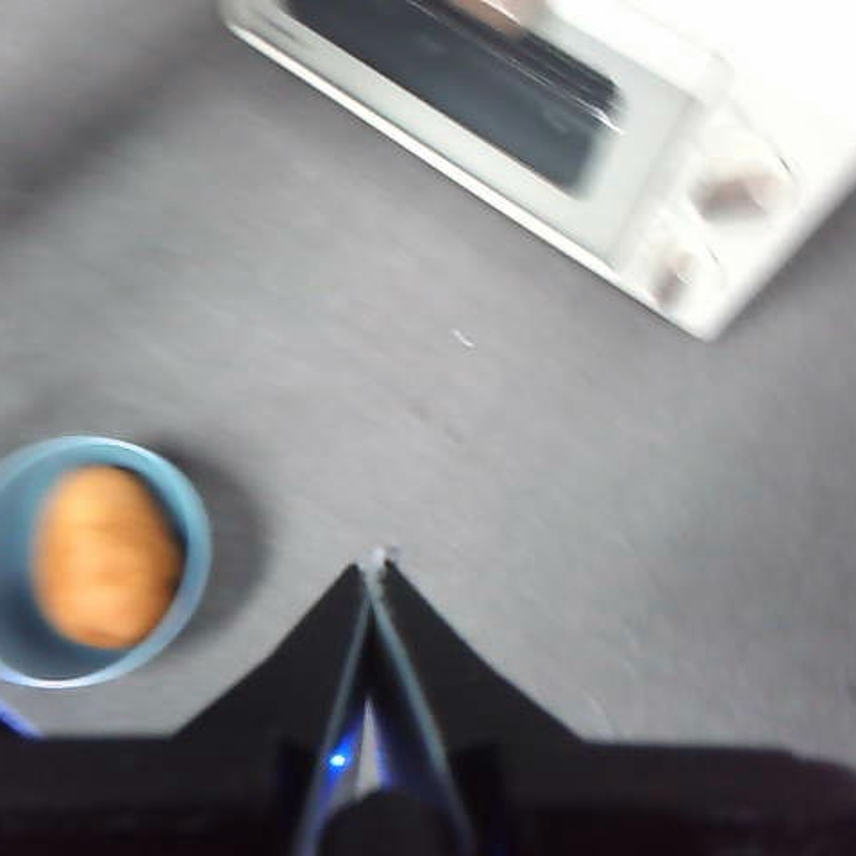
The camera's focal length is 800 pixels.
Does the potato measure less than 10 cm from side to side?
Yes.
